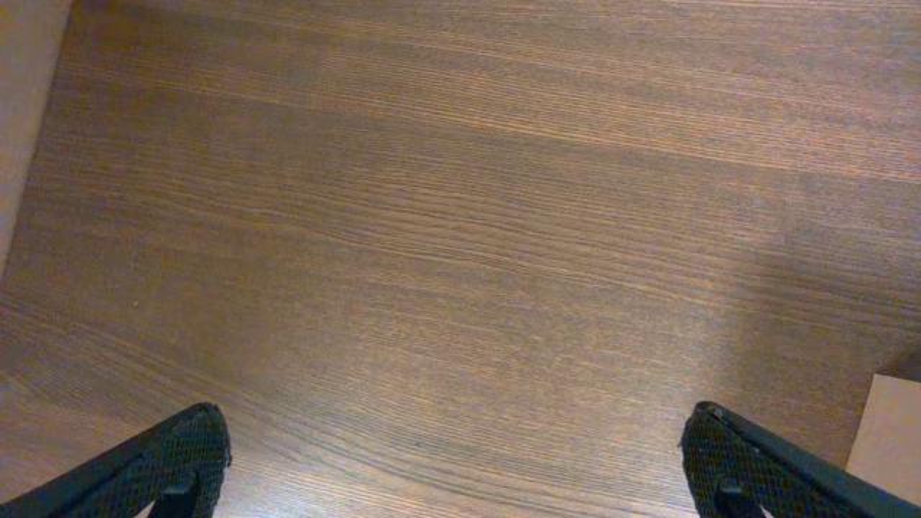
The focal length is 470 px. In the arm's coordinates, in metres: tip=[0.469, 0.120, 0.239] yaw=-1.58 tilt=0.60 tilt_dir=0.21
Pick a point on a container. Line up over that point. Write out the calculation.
Container: pixel (890, 441)
Going straight down, the gripper lands at: (510, 350)
Error right in the picture ≈ 0.235 m
Error up in the picture ≈ -0.052 m
Picture right, in the arm's axes = (cos(yaw), sin(yaw)) = (cos(-1.58), sin(-1.58)) = (-0.009, -1.000)
Picture up, in the arm's axes = (-sin(yaw), cos(yaw)) = (1.000, -0.009)
Move = error right · picture right + error up · picture up = 0.235 · (-0.009, -1.000) + (-0.052) · (1.000, -0.009) = (-0.054, -0.235) m
Goal = tip + move = (0.469, 0.120) + (-0.054, -0.235) = (0.415, -0.115) m
Distance to move = √((-0.054)² + (-0.235)²) = 0.241 m
Lined up before moving (within 0.02 m)? 0.241 ≥ 0.02, so no
